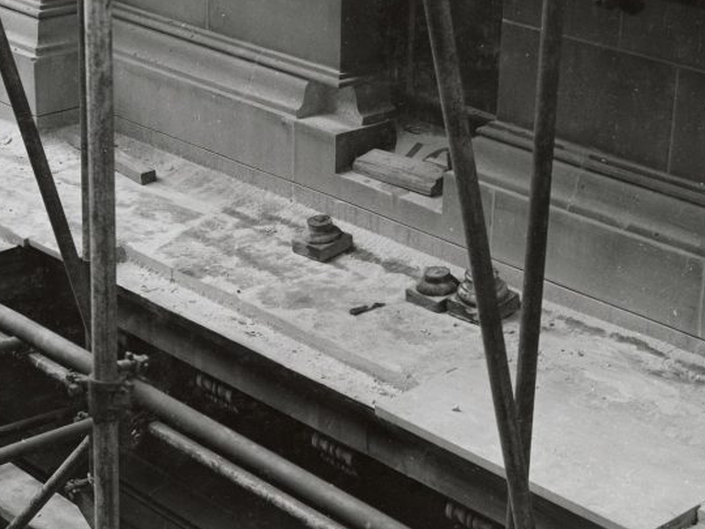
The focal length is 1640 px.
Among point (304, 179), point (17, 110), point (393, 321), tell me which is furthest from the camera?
point (304, 179)

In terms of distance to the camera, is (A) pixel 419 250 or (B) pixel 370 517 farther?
(A) pixel 419 250

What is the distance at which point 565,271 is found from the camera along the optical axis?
8.34 metres

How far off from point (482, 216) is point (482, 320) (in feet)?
1.09

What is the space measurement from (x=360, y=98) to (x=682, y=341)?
8.54ft

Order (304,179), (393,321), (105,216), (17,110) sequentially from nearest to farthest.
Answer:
1. (105,216)
2. (17,110)
3. (393,321)
4. (304,179)

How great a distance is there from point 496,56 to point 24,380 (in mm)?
3761

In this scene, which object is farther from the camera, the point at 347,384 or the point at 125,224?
the point at 125,224

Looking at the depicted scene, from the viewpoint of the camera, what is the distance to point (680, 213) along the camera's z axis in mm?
7865

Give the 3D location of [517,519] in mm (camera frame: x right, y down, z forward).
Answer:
(492, 759, 4913)

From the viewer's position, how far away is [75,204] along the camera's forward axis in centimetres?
976

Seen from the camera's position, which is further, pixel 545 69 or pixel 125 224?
pixel 125 224

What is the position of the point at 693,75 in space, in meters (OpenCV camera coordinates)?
(1.59, -0.88, 7.72)

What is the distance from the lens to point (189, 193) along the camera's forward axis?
9982 millimetres

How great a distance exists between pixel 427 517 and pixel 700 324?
1582 millimetres

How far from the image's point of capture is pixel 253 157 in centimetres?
997

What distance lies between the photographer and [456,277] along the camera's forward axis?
861 cm

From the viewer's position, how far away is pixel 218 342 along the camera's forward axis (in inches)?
325

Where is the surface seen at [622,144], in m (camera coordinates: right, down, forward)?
(1.32, -0.59, 8.10)

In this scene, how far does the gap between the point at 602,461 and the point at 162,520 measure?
11.6ft

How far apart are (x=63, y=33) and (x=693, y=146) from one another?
4.95 m

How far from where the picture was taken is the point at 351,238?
912 centimetres

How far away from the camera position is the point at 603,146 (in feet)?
26.9
